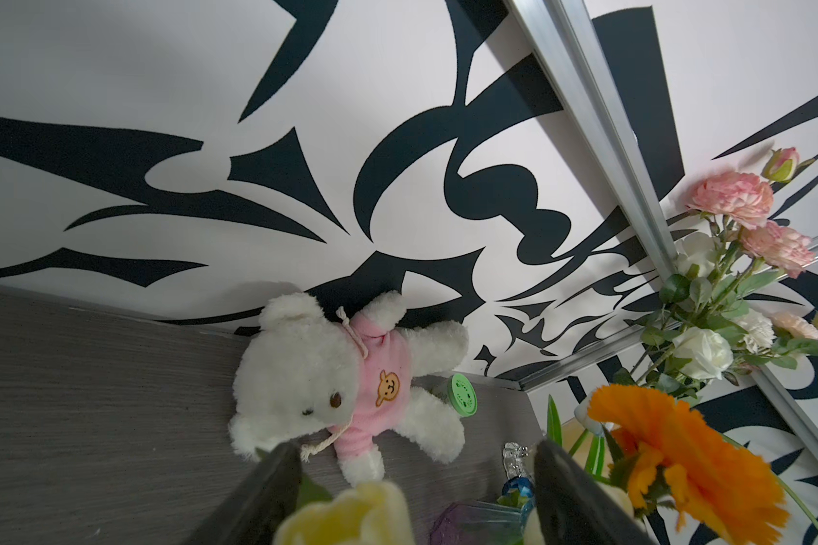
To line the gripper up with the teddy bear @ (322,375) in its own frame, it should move 8.4cm to the left and 13.0cm down.
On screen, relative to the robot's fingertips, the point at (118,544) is lower.
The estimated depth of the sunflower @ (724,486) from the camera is 11.9cm.
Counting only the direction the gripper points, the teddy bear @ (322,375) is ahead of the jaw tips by 17.4cm.
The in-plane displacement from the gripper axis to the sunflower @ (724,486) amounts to 11.5cm to the right and 3.0cm down.
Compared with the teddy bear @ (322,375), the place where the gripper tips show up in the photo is lower.
